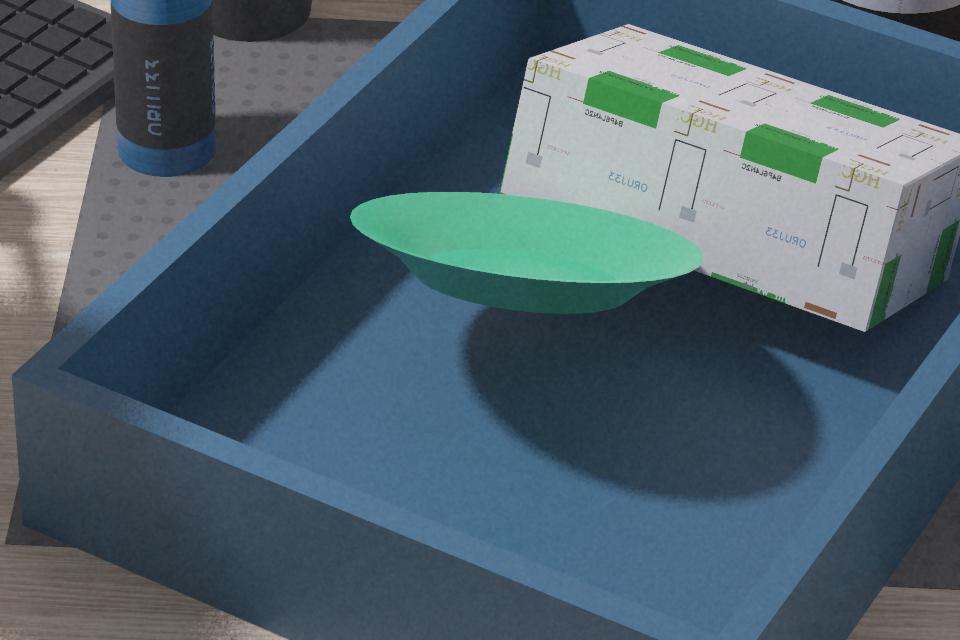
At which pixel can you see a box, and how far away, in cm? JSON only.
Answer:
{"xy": [744, 170], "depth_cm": 132.4}

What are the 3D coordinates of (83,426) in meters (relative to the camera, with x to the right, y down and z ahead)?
(-0.147, 0.040, 1.214)

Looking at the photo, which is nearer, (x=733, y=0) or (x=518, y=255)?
(x=518, y=255)

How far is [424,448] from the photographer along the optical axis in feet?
4.28

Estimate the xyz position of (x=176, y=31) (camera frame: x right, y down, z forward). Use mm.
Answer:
(-130, -124, 1403)

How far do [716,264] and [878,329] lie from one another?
8.3cm

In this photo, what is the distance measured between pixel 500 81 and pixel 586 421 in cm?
23.8

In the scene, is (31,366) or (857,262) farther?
(857,262)

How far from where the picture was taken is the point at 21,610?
4.031ft

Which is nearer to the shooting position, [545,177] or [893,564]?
[893,564]

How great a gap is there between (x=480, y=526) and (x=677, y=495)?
0.263 feet

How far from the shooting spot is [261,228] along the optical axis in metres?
1.33

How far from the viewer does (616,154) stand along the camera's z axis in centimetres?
134.9

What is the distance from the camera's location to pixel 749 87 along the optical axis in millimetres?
1385

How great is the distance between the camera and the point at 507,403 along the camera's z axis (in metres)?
1.33

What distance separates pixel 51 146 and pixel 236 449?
31.9 cm

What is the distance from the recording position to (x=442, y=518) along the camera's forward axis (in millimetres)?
1271

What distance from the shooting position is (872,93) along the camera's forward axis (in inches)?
56.68
